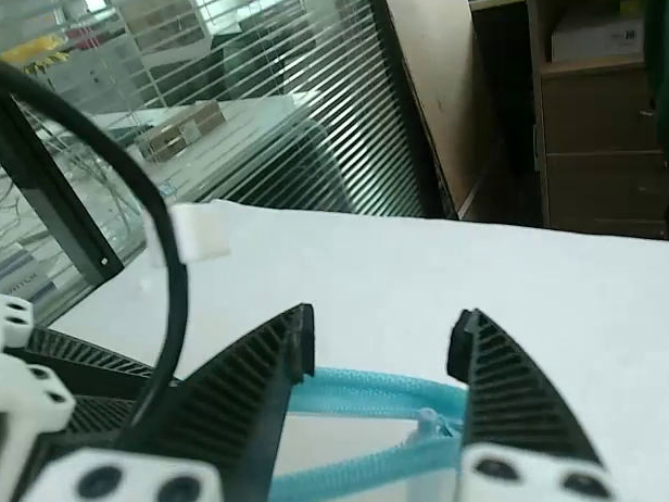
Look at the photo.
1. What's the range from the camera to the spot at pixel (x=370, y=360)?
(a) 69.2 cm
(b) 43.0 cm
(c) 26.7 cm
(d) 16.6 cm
b
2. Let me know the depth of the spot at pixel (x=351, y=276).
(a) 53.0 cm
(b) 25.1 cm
a
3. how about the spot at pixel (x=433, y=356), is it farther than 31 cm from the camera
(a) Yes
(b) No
a
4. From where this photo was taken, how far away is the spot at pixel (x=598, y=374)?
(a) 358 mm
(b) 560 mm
a
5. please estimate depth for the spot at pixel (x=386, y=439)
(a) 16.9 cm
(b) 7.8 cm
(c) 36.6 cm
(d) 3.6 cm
c
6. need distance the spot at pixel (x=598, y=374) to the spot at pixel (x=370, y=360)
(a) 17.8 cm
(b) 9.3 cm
a
